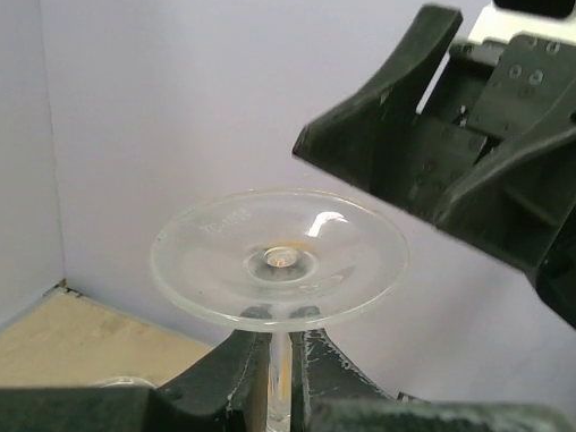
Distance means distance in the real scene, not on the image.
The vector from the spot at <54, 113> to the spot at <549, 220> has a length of 840 millimeters.
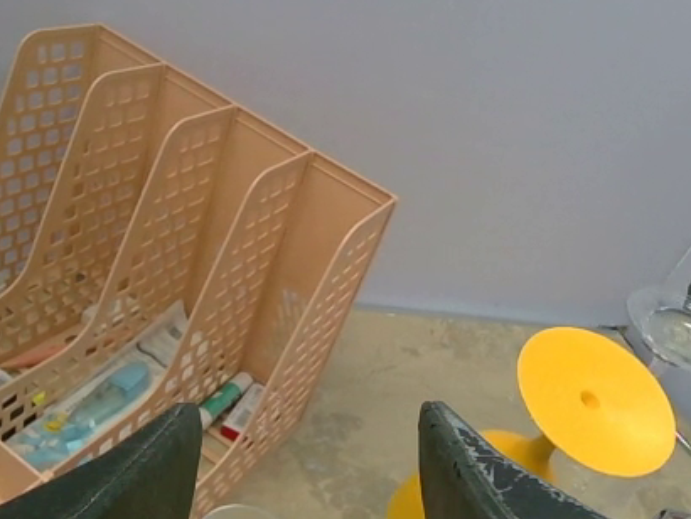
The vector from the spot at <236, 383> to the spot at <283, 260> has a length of 144 millimeters.
